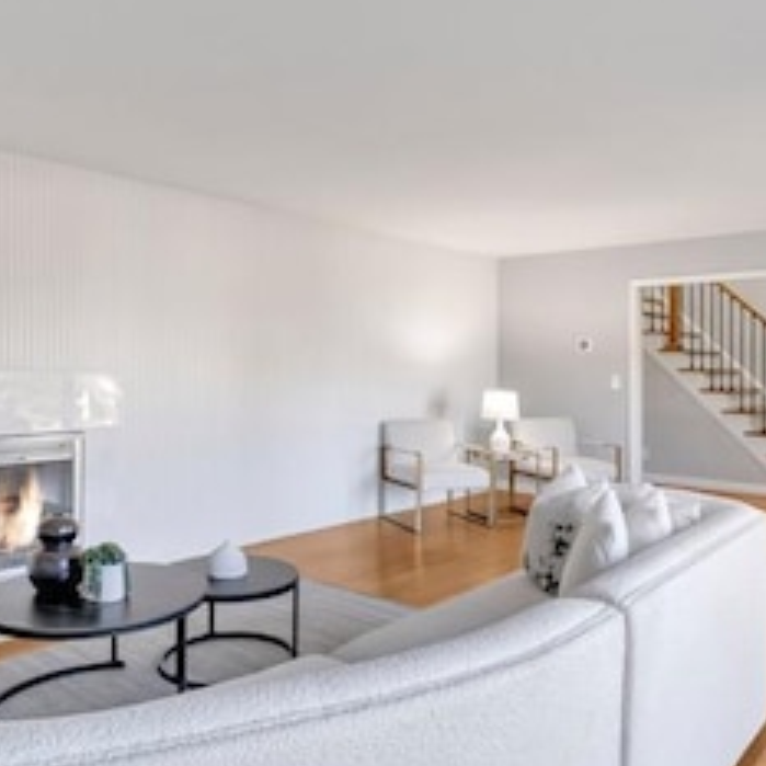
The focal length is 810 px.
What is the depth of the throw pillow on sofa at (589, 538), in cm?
219.1
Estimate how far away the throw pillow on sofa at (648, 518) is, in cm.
238.7
